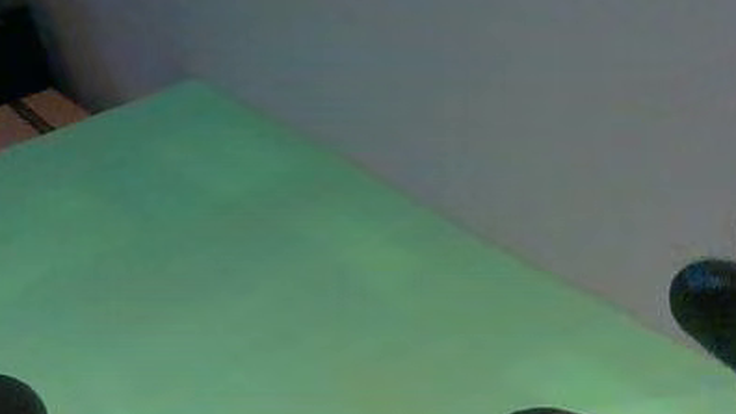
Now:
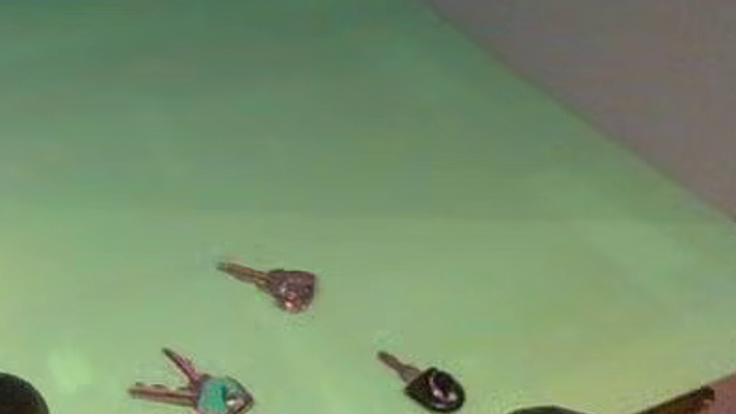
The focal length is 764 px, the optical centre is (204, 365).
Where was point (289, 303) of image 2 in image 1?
out of view
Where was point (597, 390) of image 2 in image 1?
out of view
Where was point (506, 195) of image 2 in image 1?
[503, 399]
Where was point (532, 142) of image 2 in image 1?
[514, 320]
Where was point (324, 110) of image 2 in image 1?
[284, 323]
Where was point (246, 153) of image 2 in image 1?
[212, 397]
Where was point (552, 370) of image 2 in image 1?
out of view
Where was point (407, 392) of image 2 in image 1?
out of view
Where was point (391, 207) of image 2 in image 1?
out of view
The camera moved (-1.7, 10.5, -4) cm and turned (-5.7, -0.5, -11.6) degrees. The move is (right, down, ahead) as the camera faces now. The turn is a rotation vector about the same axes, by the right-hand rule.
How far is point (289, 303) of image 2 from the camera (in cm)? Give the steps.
Match in image 1: out of view, so can't triangulate
Depth ≈ 37.3 cm
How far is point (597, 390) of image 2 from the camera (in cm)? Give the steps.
Match in image 1: out of view, so can't triangulate
Depth ≈ 33.8 cm
